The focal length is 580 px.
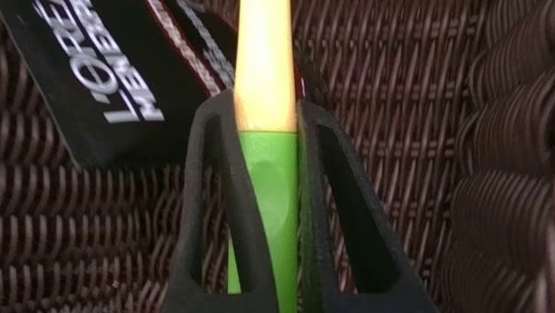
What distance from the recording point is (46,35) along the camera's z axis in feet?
0.401

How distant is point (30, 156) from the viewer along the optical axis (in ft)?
0.653

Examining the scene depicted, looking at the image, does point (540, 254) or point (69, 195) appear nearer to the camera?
point (540, 254)

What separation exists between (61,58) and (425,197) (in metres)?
0.146

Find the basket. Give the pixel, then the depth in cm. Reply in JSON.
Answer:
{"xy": [551, 166], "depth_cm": 12.2}

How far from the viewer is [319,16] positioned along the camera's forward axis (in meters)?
0.239

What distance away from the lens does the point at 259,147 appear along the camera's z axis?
0.413 ft

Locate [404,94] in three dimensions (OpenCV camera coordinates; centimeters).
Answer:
(4.7, -2.4, 22.4)

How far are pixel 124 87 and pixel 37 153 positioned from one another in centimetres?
8.8

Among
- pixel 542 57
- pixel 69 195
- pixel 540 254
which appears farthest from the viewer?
pixel 69 195

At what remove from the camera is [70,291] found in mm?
228

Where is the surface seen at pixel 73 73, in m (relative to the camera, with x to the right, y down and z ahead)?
(-0.044, -0.018, 0.121)

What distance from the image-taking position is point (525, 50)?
156 millimetres

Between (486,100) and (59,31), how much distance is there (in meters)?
0.142

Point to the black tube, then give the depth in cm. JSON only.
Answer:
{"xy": [101, 50], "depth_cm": 13.3}

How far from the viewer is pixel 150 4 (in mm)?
164

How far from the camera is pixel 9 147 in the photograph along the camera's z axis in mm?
192

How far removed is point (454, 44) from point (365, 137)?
47 mm

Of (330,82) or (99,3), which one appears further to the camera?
(330,82)
